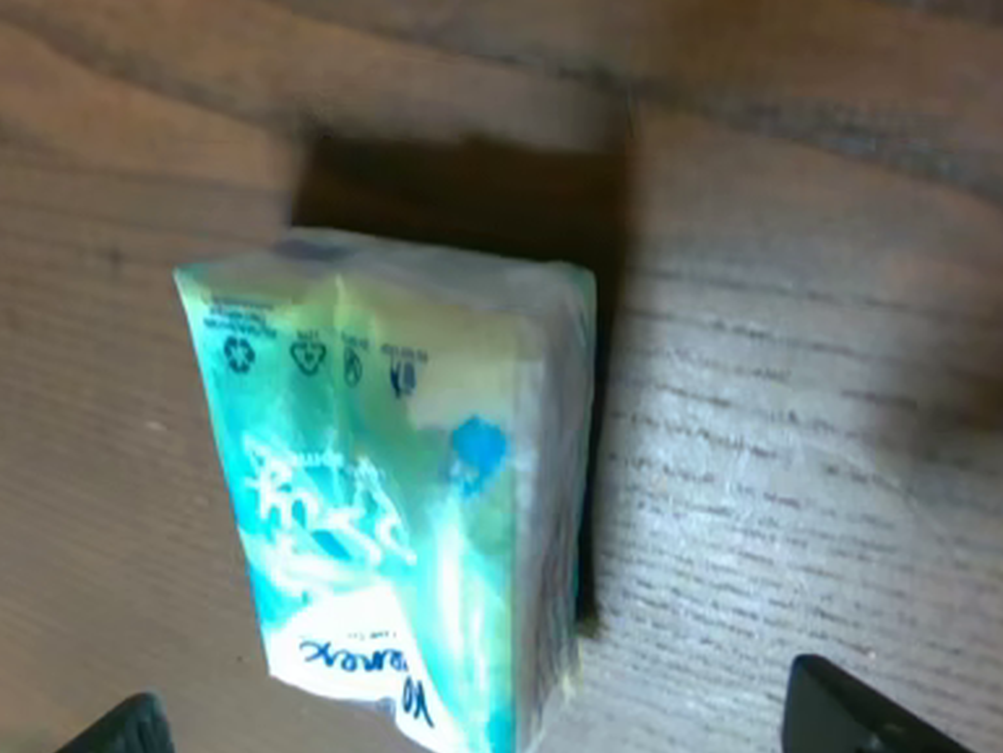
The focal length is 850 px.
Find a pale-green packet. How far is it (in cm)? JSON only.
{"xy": [392, 350], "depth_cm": 9.5}
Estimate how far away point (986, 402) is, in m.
0.097
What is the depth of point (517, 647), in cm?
11.0
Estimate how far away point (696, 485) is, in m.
0.120
